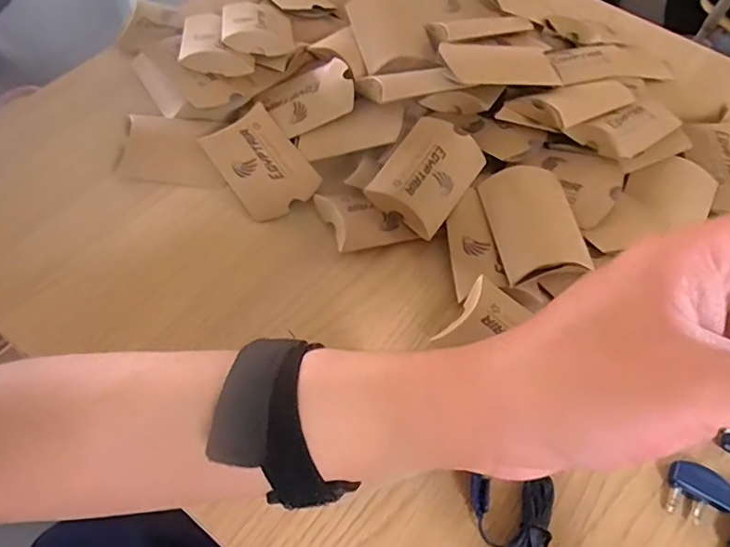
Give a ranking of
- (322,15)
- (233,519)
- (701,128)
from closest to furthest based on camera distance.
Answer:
(233,519)
(701,128)
(322,15)

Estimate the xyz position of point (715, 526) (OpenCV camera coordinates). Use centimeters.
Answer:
(19.4, 14.1, 30.8)

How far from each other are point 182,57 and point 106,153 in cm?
9.5

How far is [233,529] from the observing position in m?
0.278

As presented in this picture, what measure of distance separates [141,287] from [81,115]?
0.558 ft

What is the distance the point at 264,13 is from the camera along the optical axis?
0.451m

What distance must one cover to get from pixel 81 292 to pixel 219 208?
4.27 inches

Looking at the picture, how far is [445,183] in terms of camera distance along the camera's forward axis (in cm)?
38.0

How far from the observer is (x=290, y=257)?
37.5cm

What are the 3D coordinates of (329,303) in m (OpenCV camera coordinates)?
(-0.025, 0.020, 0.358)

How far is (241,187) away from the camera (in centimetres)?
38.5

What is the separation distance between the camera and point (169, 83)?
0.422 meters

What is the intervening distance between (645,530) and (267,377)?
242 mm

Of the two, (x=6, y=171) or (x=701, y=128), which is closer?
(x=6, y=171)

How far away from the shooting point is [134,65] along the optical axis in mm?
441

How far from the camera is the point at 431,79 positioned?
0.395 meters

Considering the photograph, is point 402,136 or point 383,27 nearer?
point 402,136

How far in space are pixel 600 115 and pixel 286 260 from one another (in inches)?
9.74

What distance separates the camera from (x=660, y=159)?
1.319 feet

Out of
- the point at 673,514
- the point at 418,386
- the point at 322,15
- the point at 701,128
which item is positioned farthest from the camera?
the point at 322,15

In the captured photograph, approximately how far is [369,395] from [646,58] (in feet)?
1.513

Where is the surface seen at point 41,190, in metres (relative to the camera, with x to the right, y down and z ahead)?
(-0.237, -0.061, 0.376)

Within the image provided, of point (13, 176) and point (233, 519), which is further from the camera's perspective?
point (13, 176)
